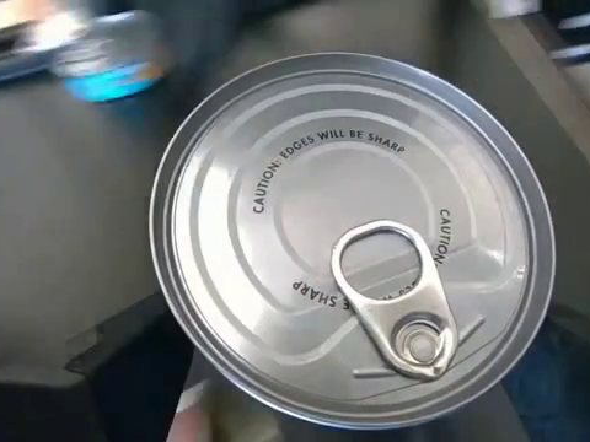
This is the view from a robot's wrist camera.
narrower than 4cm, the silver pull-tab tin near (353,237)? (Y/N) Y.
In the real world, how long is the silver pull-tab tin near (353,237) in cm? Reply in plain English. The longest side of the silver pull-tab tin near (353,237) is approximately 3.2cm.
